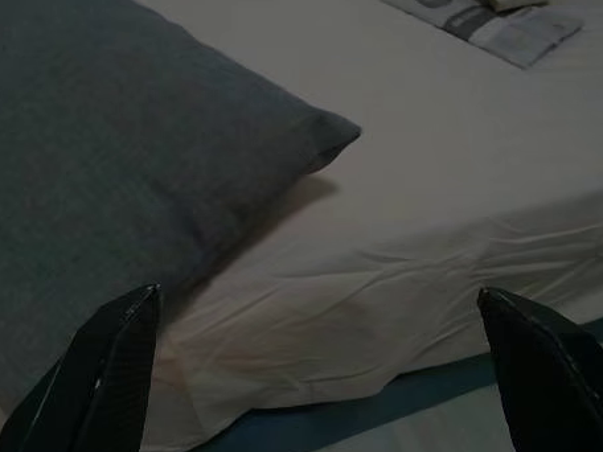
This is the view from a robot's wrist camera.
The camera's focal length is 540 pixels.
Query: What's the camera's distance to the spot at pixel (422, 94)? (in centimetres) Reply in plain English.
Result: The camera depth at the spot at pixel (422, 94) is 54.4 cm.
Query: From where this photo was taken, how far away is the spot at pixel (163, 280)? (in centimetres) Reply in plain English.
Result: Looking through the camera, the spot at pixel (163, 280) is about 32.7 cm away.
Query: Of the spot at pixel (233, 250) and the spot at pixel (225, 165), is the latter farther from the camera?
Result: No.
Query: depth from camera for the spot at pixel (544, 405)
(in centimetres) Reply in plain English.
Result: The camera sees the spot at pixel (544, 405) at a depth of 8.8 cm.
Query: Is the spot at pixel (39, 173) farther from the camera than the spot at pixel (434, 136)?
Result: No.
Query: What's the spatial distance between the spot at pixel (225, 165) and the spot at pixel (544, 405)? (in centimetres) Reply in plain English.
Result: Going straight from the spot at pixel (225, 165) to the spot at pixel (544, 405) covers 28.0 cm.
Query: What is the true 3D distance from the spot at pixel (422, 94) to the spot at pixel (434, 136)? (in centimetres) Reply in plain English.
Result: The direct distance between the spot at pixel (422, 94) and the spot at pixel (434, 136) works out to 6.2 cm.
